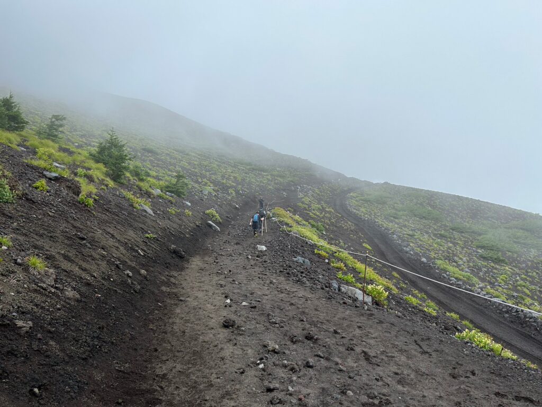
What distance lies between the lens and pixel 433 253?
2673 centimetres

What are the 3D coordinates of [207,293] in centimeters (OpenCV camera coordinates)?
(-219, 312, 957)

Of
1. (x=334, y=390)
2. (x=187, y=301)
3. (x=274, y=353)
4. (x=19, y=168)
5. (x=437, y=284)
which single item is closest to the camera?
(x=334, y=390)

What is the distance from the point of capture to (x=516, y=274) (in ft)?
76.2

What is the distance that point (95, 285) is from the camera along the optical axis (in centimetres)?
708

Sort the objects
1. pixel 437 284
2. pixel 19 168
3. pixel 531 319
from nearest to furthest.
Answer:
pixel 19 168
pixel 531 319
pixel 437 284

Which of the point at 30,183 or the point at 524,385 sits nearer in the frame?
the point at 524,385

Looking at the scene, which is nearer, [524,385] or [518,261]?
[524,385]

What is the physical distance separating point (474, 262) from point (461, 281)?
7065 mm

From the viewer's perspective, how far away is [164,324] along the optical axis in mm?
7398

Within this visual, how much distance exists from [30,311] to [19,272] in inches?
43.1

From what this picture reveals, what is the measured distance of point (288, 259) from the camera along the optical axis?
47.0 ft

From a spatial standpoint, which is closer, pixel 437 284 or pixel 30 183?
pixel 30 183

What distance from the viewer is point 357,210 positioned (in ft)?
147

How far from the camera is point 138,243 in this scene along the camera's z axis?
1103cm

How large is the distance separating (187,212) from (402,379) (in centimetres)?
1584

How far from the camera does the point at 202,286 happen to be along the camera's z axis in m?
10.2

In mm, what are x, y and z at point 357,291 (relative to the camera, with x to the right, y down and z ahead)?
(3699, 3744, 11820)

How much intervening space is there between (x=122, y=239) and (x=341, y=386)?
8803 mm

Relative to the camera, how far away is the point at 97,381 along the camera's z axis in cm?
476

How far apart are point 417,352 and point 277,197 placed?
3564 centimetres

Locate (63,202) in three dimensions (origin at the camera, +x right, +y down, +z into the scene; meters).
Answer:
(-7.50, -0.05, 10.02)

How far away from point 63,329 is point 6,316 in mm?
925
